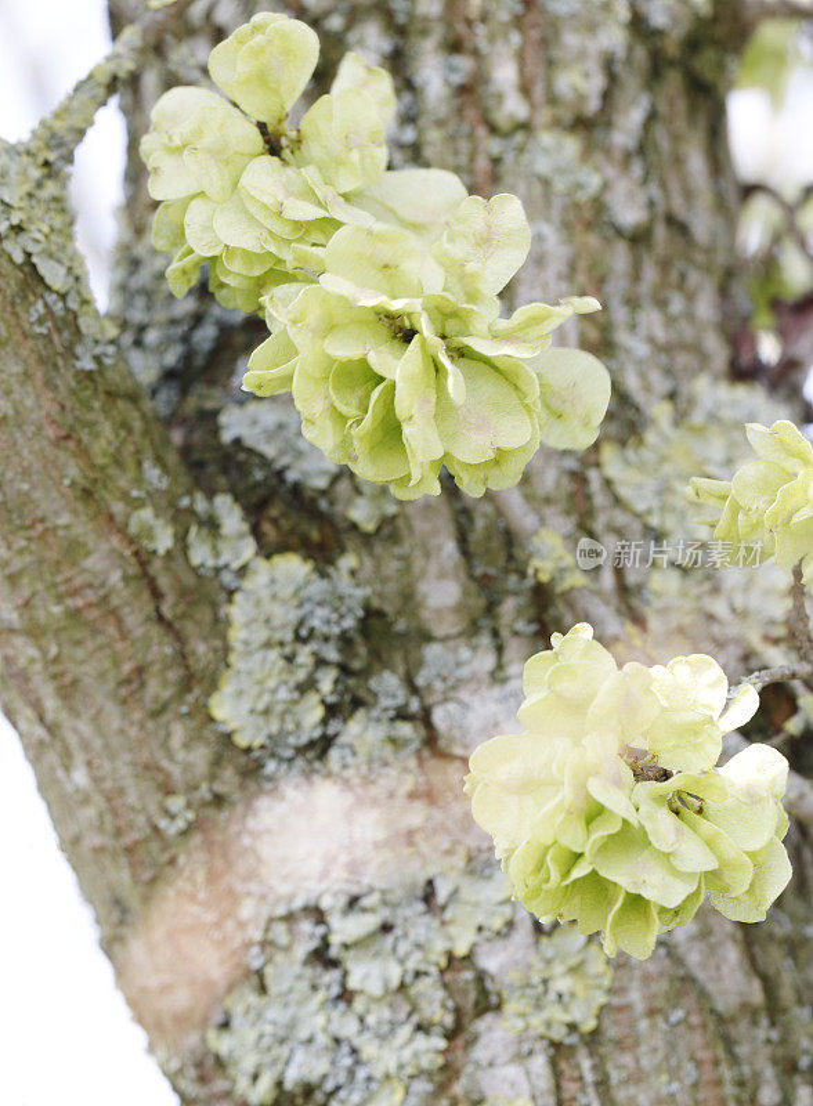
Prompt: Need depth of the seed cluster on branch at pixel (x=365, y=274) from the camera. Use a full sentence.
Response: The camera sees the seed cluster on branch at pixel (x=365, y=274) at a depth of 22.8 cm.

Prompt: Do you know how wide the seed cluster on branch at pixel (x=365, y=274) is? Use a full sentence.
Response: To fit around the seed cluster on branch at pixel (x=365, y=274), the fingers should spread 4.6 cm.

